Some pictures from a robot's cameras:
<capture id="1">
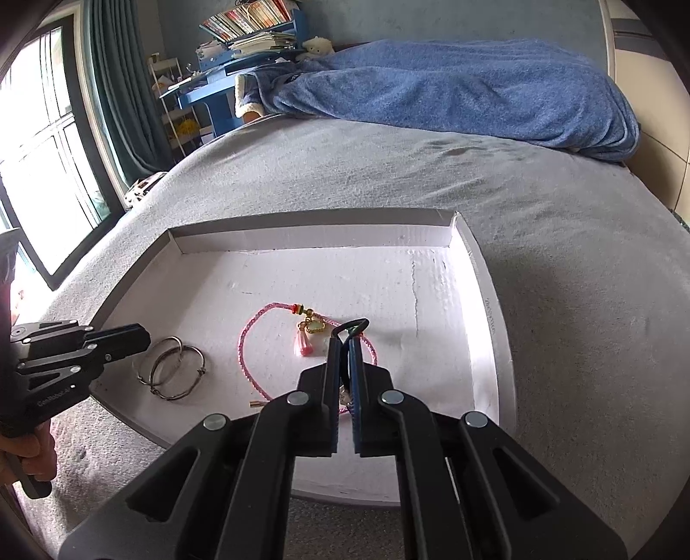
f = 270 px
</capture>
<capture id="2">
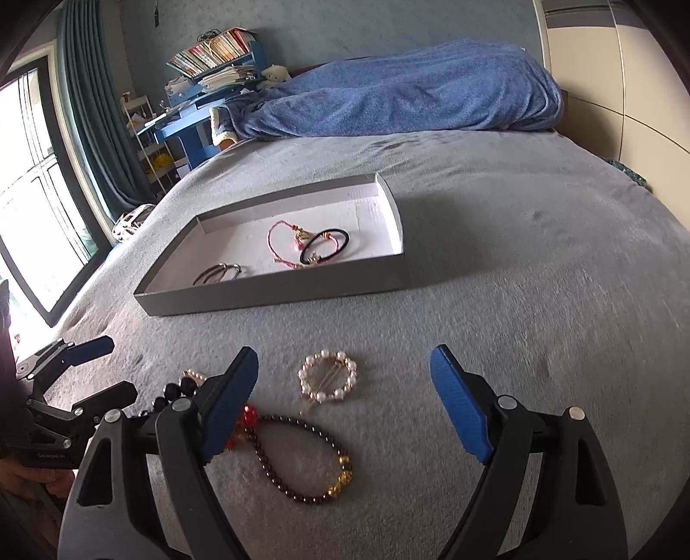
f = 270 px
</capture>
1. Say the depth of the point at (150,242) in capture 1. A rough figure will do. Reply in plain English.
Roughly 31 centimetres.
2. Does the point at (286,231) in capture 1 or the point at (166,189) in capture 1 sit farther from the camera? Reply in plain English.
It's the point at (166,189) in capture 1.
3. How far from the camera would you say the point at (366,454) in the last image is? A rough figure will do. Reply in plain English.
I'd estimate 13 centimetres.
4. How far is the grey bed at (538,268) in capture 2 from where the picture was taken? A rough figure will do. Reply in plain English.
Looks like 20 centimetres.
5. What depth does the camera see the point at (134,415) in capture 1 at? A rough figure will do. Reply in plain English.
About 13 centimetres from the camera.
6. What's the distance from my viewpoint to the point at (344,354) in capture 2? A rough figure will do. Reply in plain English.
Close to 18 centimetres.
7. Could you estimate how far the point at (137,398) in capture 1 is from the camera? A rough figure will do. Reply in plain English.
14 centimetres or so.
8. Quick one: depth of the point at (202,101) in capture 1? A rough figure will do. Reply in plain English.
117 centimetres.
